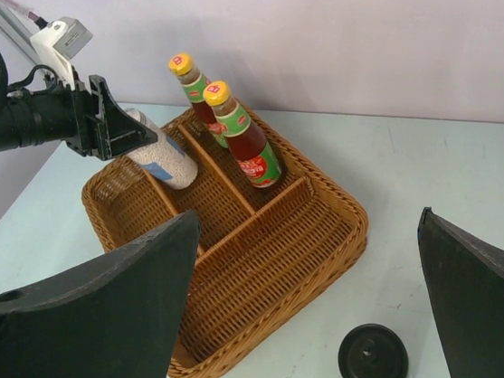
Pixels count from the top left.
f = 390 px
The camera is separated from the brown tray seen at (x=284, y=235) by 0.55 m.
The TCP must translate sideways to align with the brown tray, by 0.04 m to the left.
